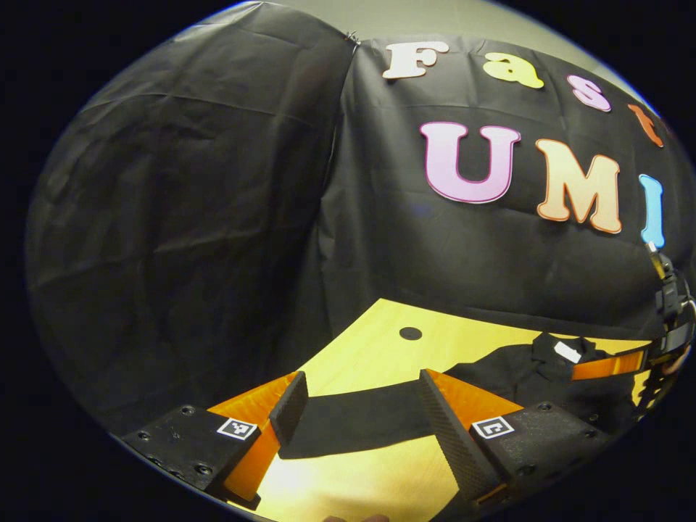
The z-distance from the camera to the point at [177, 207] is 33.9 cm.
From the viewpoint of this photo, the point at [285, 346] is 74.5 cm away.
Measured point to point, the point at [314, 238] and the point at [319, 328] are 43.1 cm apart.
